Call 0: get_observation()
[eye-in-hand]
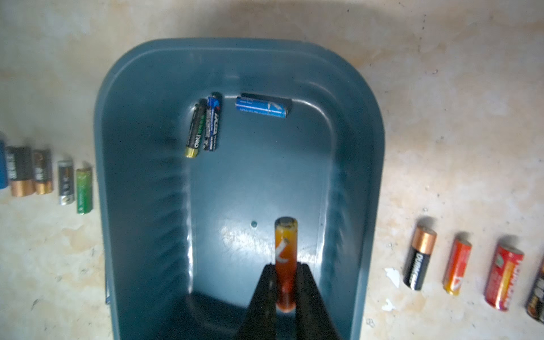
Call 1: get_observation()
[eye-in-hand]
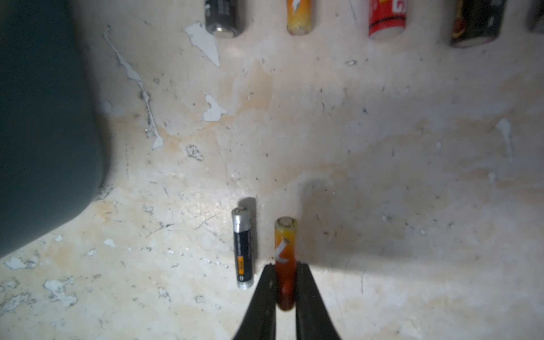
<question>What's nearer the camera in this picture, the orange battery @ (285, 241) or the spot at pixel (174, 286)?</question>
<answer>The orange battery @ (285, 241)</answer>
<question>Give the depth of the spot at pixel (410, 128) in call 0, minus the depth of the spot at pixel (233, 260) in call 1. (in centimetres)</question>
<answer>3.5 centimeters</answer>
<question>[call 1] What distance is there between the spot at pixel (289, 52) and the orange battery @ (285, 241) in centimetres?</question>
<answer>7.8 centimeters</answer>
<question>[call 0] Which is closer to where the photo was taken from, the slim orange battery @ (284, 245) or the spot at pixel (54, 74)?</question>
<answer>The slim orange battery @ (284, 245)</answer>
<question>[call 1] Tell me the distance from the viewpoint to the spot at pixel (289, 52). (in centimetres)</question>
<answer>8.5 centimeters</answer>
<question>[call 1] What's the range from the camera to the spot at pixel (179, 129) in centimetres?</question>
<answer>9.8 centimeters</answer>
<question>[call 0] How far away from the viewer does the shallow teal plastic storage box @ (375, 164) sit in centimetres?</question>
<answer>9.2 centimeters</answer>
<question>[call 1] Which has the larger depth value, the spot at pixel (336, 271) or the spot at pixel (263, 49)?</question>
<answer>The spot at pixel (336, 271)</answer>
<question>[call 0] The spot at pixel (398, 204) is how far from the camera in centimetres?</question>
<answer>15.9 centimeters</answer>
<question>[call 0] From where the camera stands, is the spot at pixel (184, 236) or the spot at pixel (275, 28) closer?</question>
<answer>The spot at pixel (275, 28)</answer>
